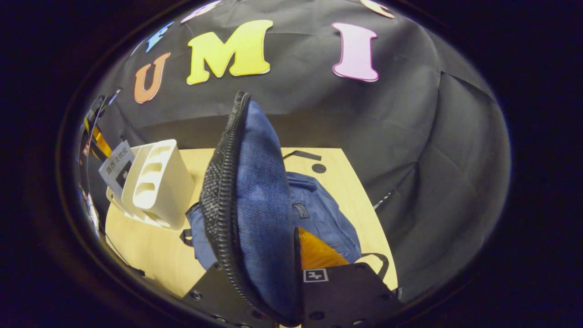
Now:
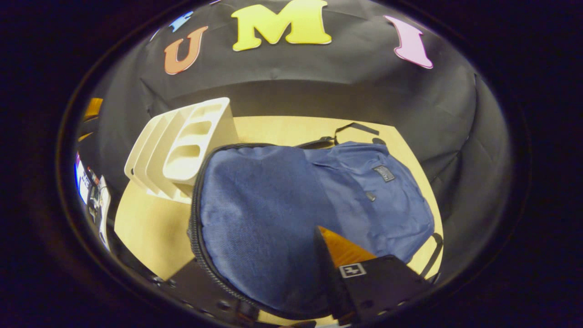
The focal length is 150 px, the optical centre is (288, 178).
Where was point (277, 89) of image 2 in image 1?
[223, 124]
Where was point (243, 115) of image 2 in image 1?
[199, 147]
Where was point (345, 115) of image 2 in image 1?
[289, 143]
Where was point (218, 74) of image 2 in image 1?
[176, 108]
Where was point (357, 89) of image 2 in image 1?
[297, 117]
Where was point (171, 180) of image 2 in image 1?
[139, 208]
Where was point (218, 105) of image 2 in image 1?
[168, 147]
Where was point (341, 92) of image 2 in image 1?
[281, 122]
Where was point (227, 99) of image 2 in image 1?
[174, 141]
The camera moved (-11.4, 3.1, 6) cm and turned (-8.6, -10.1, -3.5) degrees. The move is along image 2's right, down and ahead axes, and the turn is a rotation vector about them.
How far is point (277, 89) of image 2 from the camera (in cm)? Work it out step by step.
Match in image 1: (223, 124)
Lens distortion: too large to triangulate
Depth by eye ≈ 49.4 cm
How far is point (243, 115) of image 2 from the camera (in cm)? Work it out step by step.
Match in image 1: (199, 147)
Lens distortion: too large to triangulate
Depth by eye ≈ 62.5 cm
